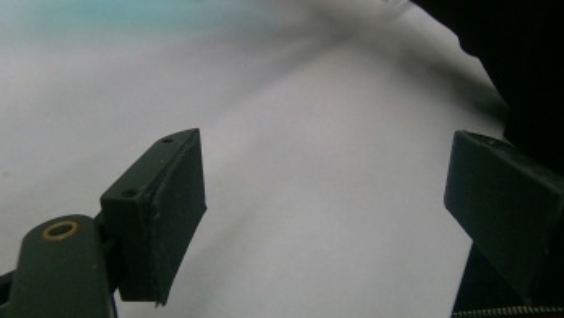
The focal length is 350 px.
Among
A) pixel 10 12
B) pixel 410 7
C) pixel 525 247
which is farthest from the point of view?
pixel 410 7

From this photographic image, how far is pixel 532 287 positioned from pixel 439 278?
13.0 centimetres

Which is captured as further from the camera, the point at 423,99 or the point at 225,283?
the point at 423,99

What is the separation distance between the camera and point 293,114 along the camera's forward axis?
219 millimetres

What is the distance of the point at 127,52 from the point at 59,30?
3.4 cm

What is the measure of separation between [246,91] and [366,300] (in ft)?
0.434

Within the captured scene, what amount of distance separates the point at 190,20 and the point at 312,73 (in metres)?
0.089

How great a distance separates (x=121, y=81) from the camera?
18.1cm

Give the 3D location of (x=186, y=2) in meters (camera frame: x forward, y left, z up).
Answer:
(0.235, 0.064, 0.106)

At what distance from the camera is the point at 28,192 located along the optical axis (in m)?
0.137

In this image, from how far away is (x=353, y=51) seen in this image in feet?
0.935

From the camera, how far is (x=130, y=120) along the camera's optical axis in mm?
171

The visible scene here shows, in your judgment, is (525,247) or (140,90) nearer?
(525,247)

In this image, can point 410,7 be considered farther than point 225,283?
Yes

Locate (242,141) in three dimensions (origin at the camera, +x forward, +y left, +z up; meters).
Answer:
(0.191, 0.021, 0.009)

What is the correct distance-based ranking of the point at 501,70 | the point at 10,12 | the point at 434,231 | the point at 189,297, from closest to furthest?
1. the point at 189,297
2. the point at 10,12
3. the point at 434,231
4. the point at 501,70

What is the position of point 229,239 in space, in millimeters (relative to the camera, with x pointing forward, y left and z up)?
(159, 23, -36)

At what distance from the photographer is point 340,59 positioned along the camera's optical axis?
0.271 metres

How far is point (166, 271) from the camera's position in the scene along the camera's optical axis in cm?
7.4

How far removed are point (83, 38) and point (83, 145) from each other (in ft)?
0.222

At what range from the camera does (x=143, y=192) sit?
66mm

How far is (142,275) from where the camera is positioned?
0.225 ft

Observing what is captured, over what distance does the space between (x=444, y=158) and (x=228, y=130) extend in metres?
0.162
